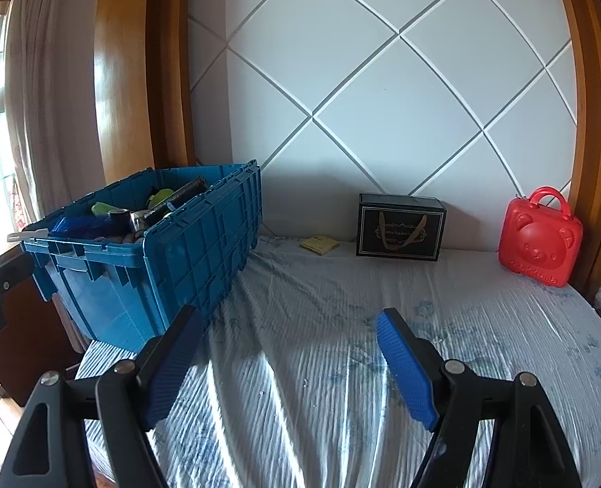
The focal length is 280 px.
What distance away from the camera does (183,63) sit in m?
0.764

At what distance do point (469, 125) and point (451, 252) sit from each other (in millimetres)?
450

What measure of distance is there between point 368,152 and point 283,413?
792mm

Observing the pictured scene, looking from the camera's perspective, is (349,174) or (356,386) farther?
(349,174)

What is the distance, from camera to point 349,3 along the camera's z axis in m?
0.657

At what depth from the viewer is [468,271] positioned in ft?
2.576

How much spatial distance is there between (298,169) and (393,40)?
1.854 feet

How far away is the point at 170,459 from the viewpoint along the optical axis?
0.309m

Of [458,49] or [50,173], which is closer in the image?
[458,49]

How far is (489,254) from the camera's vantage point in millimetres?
878

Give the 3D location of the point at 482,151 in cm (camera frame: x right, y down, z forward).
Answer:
(63.1, -31.3, 78.5)

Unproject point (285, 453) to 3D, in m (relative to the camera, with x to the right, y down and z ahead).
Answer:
(-0.019, 0.323, 0.344)

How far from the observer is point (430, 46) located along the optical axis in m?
0.672

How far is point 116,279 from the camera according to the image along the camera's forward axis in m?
0.379

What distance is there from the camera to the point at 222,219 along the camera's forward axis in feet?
1.802

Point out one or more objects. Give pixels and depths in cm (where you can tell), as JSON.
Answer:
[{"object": "blue plastic crate", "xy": [159, 265], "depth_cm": 35.3}, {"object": "red bear-faced case", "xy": [539, 240]}, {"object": "black gift box", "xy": [400, 226], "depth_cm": 82.8}, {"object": "padded white wall panel", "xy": [356, 64], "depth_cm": 75.6}]

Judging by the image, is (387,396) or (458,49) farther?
(458,49)

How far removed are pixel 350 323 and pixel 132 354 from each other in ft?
1.646
